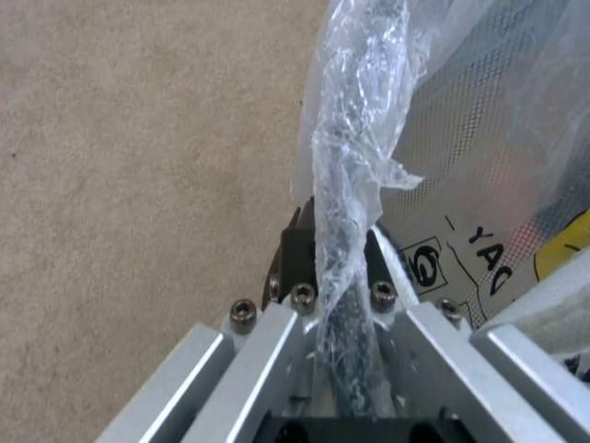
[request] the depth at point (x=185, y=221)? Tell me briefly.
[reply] Measured from the camera, point (x=185, y=221) is 40.8 cm away.
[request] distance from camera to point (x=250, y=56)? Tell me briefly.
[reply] Looking through the camera, point (x=250, y=56) is about 53.9 cm away.
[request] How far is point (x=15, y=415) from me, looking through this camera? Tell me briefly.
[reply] Point (x=15, y=415) lies at roughly 30.7 cm from the camera.
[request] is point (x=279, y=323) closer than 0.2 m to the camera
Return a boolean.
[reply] true
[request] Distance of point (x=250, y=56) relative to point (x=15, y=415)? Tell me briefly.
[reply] The segment joining point (x=15, y=415) and point (x=250, y=56) has a length of 48.5 cm.
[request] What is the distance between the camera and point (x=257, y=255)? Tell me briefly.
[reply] The z-distance from the camera to point (x=257, y=255) is 41.2 cm.
